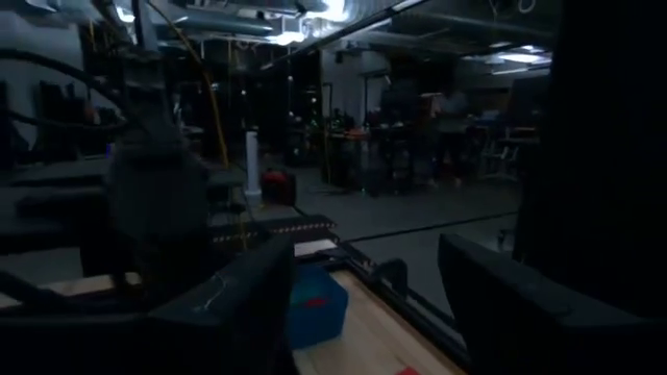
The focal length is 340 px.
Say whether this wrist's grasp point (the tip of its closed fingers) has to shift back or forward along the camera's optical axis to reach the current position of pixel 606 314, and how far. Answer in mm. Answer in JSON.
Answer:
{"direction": "back", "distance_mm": 51}

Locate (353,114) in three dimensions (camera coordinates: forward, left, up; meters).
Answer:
(5.589, -0.291, 1.233)

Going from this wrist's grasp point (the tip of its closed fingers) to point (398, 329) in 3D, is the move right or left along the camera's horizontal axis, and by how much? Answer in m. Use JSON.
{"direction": "right", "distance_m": 0.090}

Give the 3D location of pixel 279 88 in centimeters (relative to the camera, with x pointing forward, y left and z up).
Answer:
(542.3, 90.2, 161.7)

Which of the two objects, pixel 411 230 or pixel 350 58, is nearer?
pixel 411 230

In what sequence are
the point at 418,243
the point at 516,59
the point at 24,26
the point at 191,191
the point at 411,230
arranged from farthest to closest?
the point at 516,59 > the point at 24,26 > the point at 411,230 > the point at 418,243 > the point at 191,191

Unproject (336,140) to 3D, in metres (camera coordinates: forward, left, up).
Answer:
(5.311, 0.000, 0.763)

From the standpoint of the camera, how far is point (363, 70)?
216.57 inches

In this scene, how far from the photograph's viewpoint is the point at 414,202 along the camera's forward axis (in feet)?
14.488

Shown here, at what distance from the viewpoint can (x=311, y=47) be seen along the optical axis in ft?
17.172

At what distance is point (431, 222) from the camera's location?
12.050ft

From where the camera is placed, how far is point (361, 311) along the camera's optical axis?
0.589m

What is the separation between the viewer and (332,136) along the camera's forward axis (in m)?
5.319

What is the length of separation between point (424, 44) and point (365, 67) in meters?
1.005

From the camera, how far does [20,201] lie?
86.9 cm

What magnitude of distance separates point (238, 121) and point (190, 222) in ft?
16.974

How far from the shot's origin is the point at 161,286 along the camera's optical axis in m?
0.271

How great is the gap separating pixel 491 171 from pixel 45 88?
6.353 m

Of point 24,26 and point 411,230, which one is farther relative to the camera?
point 24,26

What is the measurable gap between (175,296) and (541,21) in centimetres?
599.9

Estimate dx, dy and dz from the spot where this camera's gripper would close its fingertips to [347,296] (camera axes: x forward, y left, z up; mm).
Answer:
(407, -7, -145)

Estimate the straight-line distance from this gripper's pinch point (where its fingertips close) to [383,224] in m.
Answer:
3.535

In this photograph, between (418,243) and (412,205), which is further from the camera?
(412,205)

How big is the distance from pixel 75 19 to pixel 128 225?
558.6cm

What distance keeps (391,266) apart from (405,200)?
3.937m

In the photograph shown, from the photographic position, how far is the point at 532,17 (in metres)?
4.787

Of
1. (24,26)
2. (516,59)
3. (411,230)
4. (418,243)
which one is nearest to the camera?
(418,243)
